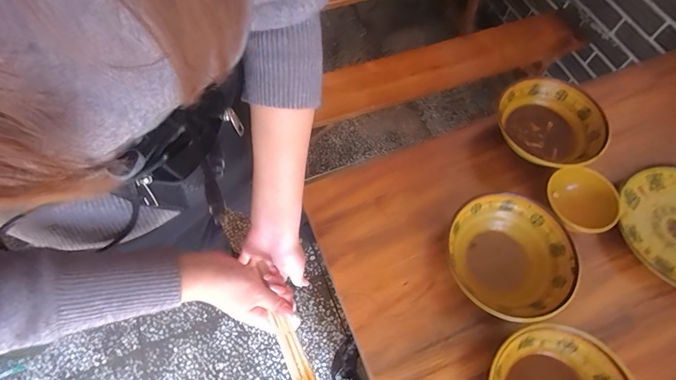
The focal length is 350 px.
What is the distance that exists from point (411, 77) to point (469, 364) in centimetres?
85.8

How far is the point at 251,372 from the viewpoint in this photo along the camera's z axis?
1.163 m

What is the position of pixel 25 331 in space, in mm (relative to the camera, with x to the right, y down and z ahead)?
(-256, 116, 291)

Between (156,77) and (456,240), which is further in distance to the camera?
(456,240)

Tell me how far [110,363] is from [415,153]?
122.9 centimetres

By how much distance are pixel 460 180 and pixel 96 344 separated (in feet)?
4.238

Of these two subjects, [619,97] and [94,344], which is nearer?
[619,97]

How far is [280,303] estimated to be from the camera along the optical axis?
41.9cm

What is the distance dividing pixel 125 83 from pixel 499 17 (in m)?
1.871

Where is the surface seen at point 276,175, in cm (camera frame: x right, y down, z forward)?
(-6.7, -1.6, 38.2)

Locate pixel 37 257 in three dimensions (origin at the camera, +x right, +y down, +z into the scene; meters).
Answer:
(-0.269, 0.060, 0.316)

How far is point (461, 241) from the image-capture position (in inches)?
22.09

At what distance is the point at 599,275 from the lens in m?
0.608

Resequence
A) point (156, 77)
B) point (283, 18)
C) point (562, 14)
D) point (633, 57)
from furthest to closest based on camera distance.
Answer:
point (562, 14)
point (633, 57)
point (283, 18)
point (156, 77)

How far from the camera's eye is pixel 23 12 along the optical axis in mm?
159

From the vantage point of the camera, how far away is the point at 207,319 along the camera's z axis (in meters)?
1.235

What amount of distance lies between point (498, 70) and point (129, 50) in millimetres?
1245

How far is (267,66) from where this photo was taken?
0.336 m

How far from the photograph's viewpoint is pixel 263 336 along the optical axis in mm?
1205

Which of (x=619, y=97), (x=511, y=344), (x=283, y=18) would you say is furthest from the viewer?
(x=619, y=97)

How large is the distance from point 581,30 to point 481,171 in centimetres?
103.4

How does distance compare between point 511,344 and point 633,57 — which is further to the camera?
point 633,57

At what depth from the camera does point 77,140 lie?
20.7 cm
